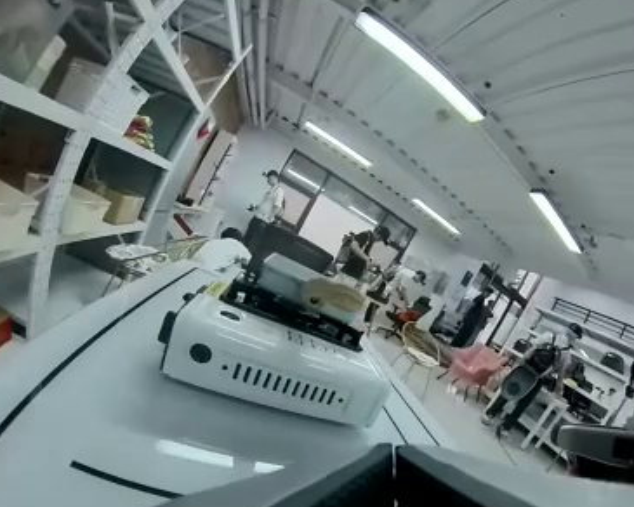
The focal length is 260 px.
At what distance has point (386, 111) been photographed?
340.9 centimetres

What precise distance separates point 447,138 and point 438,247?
2.209m

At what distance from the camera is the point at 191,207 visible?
3041mm

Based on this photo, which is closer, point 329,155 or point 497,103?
point 497,103

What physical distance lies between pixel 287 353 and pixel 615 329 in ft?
16.631

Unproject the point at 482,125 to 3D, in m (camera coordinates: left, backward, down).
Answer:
(-1.477, -2.182, -1.330)

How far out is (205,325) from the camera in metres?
0.261

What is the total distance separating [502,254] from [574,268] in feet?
4.380

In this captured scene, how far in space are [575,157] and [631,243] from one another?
1.447 m

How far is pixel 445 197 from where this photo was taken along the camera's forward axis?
4.263 m

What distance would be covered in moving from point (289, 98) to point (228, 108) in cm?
98.9

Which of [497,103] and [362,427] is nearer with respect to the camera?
[362,427]

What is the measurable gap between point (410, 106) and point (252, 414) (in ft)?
11.666

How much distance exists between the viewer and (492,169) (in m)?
2.933

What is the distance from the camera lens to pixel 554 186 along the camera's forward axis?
7.389ft

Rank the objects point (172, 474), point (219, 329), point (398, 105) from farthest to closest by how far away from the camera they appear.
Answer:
point (398, 105) → point (219, 329) → point (172, 474)

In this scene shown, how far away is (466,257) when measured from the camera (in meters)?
4.499

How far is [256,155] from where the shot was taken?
5.352 metres

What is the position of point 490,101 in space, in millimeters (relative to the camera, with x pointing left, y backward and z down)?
(-1481, -2041, -1533)

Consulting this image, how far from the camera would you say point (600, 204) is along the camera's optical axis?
183.8 centimetres

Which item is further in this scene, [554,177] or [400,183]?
[400,183]

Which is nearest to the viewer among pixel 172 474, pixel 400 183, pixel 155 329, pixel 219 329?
pixel 172 474

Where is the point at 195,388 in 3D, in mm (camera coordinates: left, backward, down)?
(142, -267, 139)
